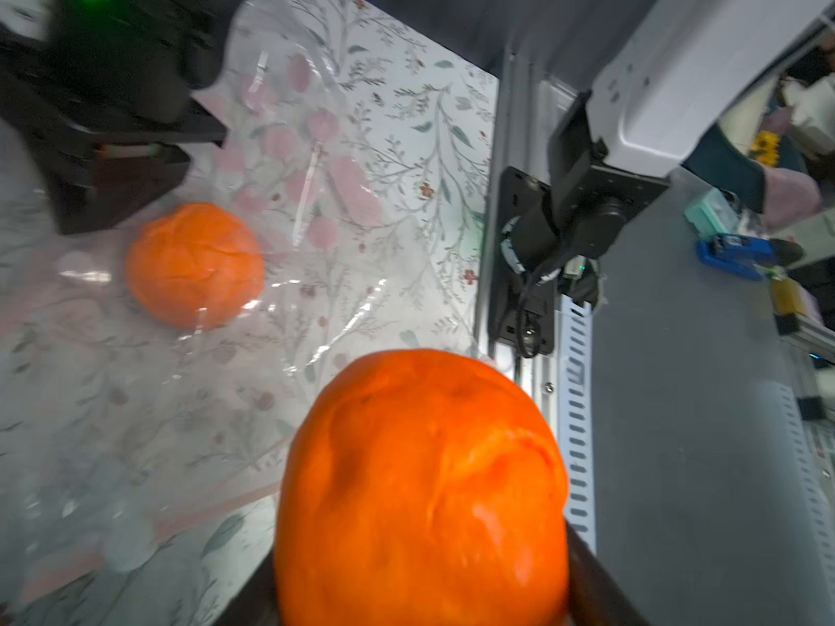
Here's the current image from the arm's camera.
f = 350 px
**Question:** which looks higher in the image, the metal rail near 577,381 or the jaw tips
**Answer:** the metal rail near 577,381

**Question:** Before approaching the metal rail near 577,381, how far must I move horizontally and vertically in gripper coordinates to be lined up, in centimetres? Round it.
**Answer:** right 15, down 13

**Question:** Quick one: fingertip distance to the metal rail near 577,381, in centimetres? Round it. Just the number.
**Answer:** 29

